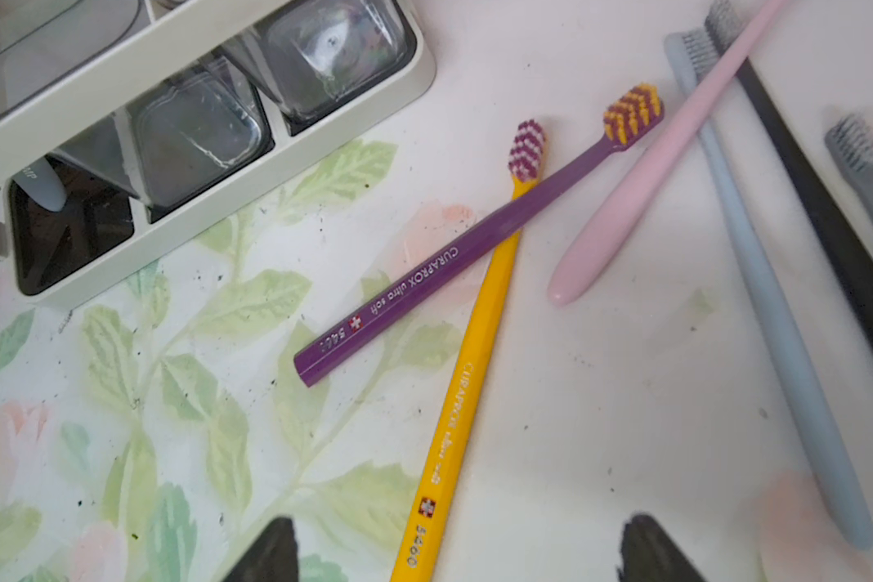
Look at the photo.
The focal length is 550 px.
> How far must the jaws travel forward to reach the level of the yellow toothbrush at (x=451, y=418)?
0.092 meters
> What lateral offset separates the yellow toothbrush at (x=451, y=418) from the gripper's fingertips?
left by 0.004 meters
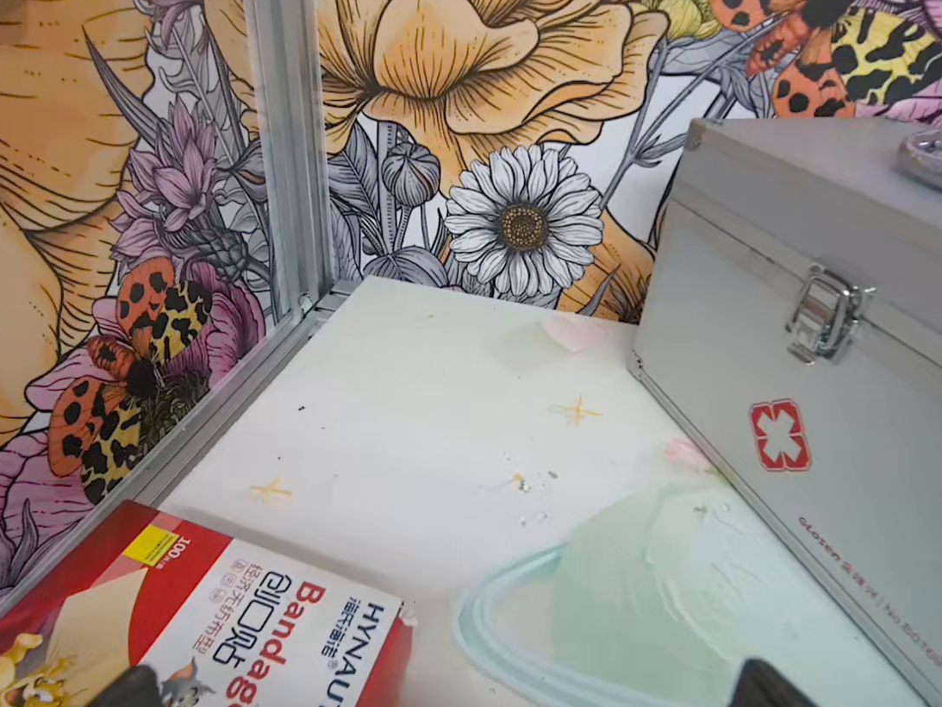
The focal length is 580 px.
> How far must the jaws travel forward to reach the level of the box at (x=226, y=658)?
0.070 meters
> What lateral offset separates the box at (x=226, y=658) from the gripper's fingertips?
left by 0.076 meters
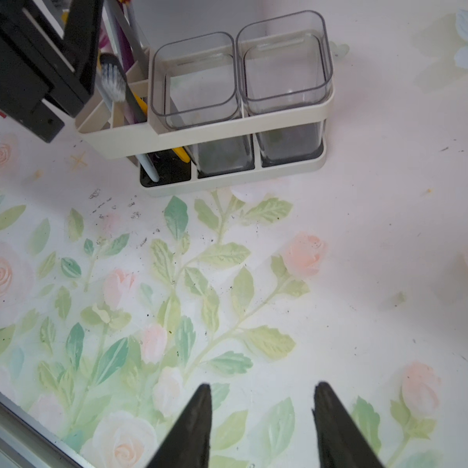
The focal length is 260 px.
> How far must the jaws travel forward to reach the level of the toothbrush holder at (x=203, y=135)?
0.191 meters
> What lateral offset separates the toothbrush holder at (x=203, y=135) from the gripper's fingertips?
left by 0.056 meters
